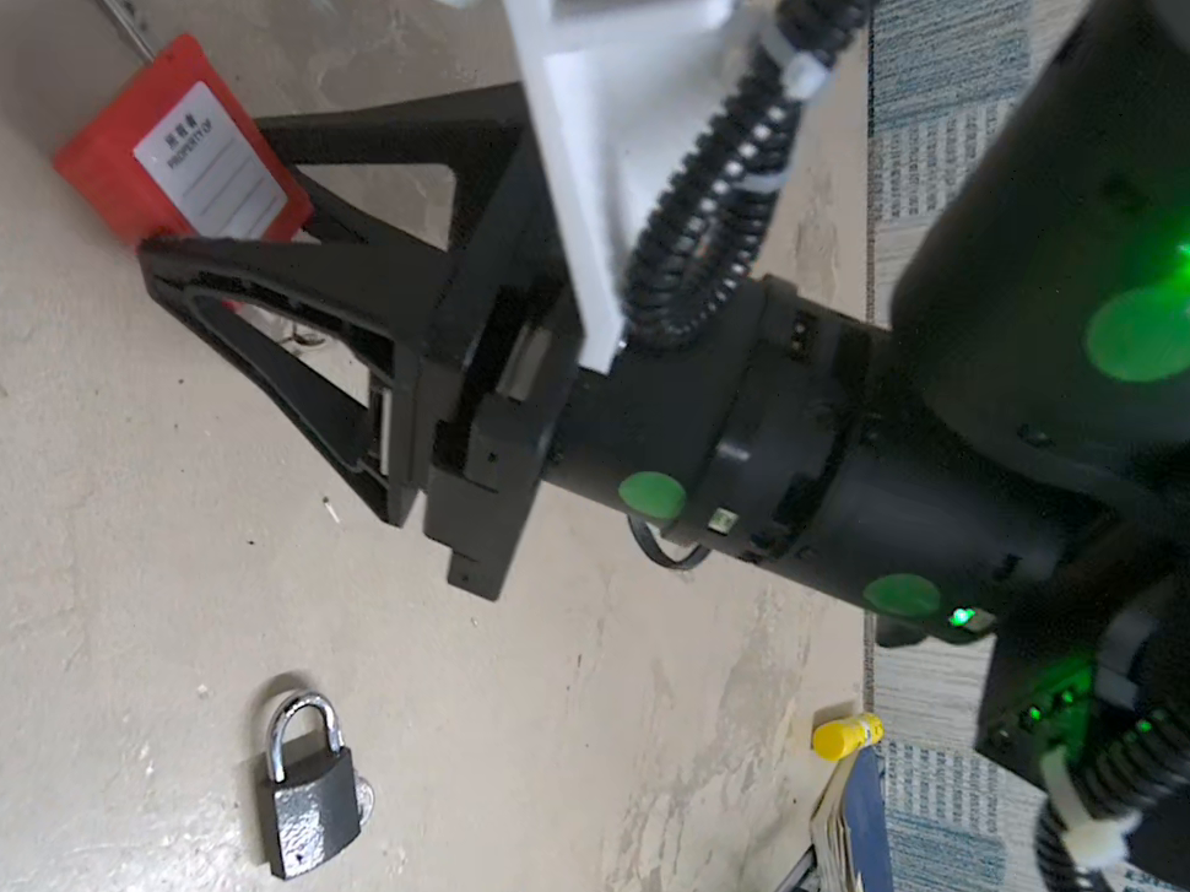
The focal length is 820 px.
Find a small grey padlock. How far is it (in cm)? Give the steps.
Location: (310, 801)
Edge pixels: (265, 787), (358, 778)
Span in the image = sqrt((358 - 265)**2 + (787 - 778)**2) = 93 px
True span ~ 3.0 cm
Distance from the camera = focal length * true span / span in the image = 820 * 3.0 / 93 = 26.5 cm
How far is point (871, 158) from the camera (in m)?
0.698
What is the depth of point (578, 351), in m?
0.154
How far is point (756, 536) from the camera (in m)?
0.182
